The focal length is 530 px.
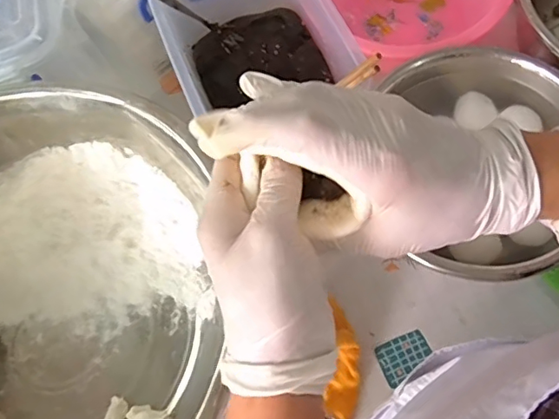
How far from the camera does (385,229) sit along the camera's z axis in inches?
10.01

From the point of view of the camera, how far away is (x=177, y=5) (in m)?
0.653

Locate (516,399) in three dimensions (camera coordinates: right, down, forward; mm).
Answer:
(114, 90, 251)

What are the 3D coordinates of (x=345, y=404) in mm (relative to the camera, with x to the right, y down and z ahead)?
(71, 197, 557)

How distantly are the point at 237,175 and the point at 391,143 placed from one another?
0.280 ft

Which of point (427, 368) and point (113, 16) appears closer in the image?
point (427, 368)

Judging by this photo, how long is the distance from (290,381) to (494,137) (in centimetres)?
15.6

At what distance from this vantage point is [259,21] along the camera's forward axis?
696 millimetres

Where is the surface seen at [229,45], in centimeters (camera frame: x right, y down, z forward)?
(-6.4, -22.1, 71.4)

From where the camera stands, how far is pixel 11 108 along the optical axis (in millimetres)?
622

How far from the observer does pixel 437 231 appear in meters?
0.254

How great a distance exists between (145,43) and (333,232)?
573 millimetres

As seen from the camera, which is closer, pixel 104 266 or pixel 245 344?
pixel 245 344

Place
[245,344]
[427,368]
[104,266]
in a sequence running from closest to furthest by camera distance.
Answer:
1. [245,344]
2. [427,368]
3. [104,266]

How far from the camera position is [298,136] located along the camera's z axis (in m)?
0.228

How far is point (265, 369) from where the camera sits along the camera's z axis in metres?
0.232

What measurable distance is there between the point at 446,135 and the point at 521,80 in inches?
15.85

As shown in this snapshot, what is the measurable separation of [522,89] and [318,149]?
464 millimetres

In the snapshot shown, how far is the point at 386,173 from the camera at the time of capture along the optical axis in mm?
231

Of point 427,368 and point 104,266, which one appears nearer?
point 427,368

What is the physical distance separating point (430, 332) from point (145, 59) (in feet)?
1.704

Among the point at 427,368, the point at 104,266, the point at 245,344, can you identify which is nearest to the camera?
the point at 245,344

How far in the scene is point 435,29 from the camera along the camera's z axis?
2.368 ft
